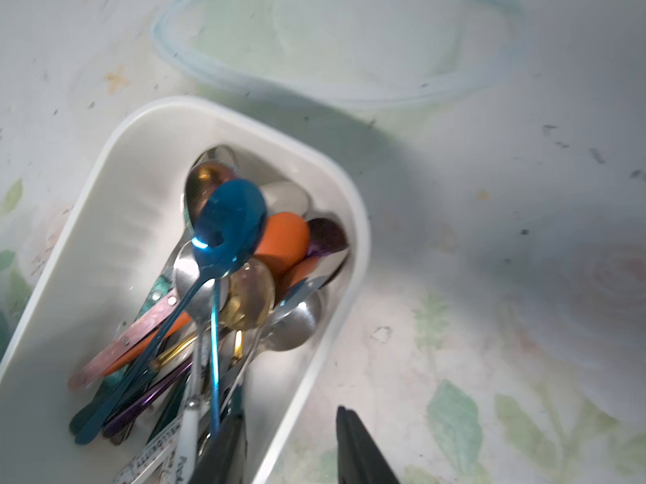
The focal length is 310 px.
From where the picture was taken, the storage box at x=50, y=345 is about 18 cm away.
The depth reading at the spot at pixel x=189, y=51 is 25 cm.
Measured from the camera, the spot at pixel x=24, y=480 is 16 cm away.
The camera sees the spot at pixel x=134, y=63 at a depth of 25 cm.
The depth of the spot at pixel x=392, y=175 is 22 cm.
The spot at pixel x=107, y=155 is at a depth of 16 cm.
